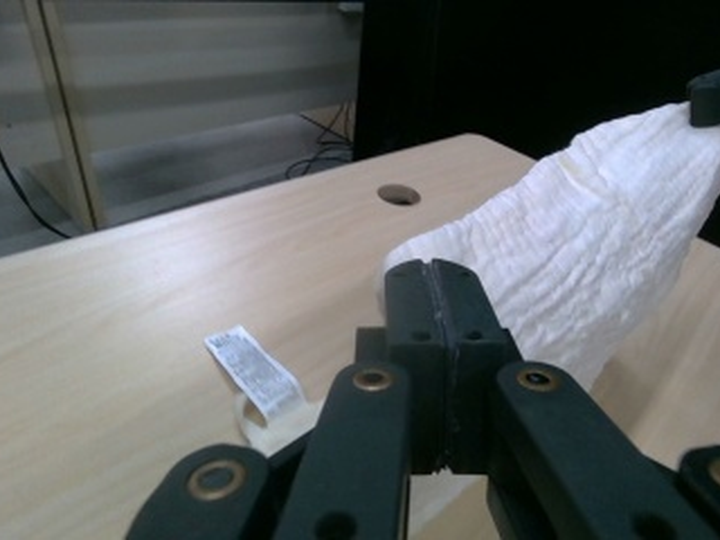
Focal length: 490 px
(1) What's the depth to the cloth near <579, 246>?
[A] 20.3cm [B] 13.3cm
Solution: [A]
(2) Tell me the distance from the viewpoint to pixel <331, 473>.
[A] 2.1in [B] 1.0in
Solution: [A]
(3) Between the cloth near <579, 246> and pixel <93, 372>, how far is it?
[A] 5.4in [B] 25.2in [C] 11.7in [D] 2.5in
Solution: [C]
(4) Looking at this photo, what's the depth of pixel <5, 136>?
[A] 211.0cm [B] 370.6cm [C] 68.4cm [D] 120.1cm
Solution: [D]
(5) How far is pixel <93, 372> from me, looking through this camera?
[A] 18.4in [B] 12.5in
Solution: [B]
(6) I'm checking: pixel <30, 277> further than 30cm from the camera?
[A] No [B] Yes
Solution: [B]
